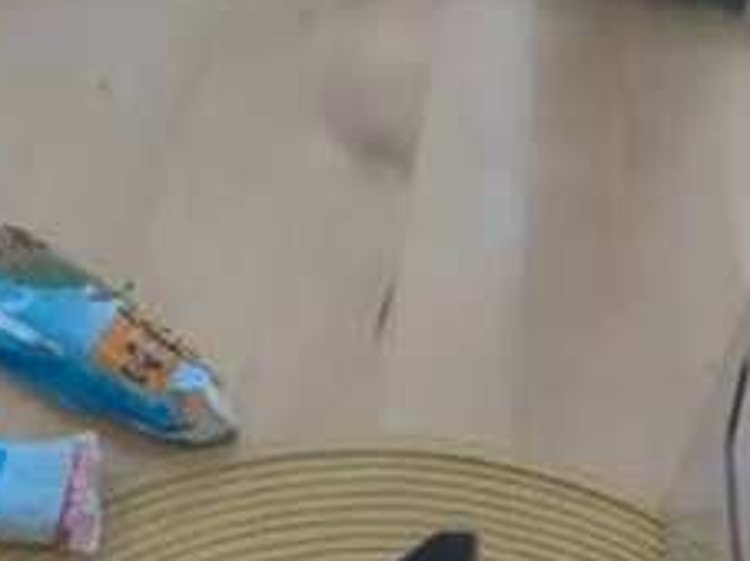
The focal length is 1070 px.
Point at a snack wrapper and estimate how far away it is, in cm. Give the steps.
Location: (24, 303)
Edge pixels: (28, 380), (95, 277)
Apparent span = sqrt((95 - 28)^2 + (380 - 277)^2) = 123 px
Physical span: about 3.8 cm
Depth = focal length * physical span / apparent span = 1070 * 3.8 / 123 = 33.1 cm
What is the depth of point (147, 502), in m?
0.321
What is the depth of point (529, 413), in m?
0.379
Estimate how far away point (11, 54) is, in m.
0.436
